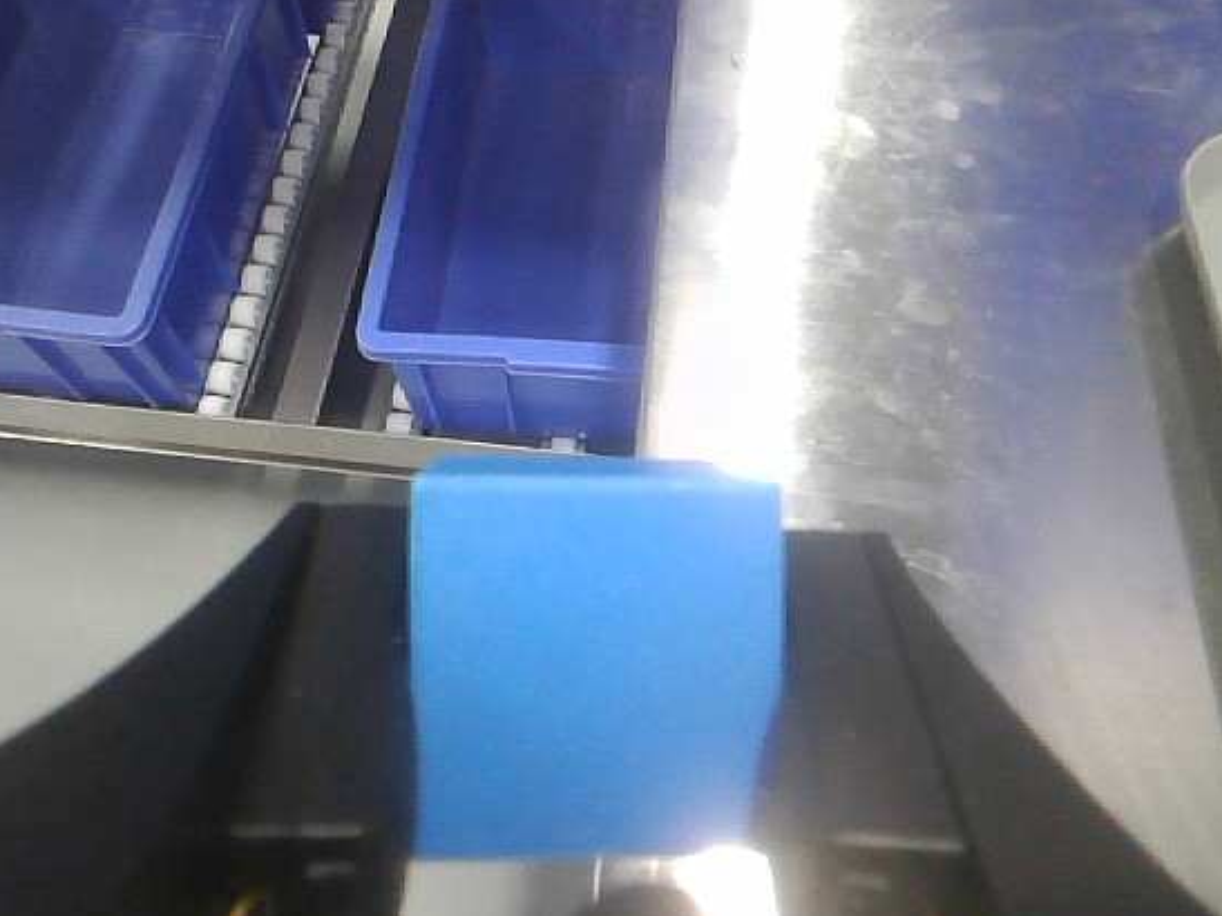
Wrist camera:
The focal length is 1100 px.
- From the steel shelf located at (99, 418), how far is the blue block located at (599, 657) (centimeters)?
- It's about 91.0 centimeters.
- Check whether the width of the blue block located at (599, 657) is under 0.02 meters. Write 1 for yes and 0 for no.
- 0
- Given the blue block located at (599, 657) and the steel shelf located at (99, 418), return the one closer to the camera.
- I'd say the blue block.
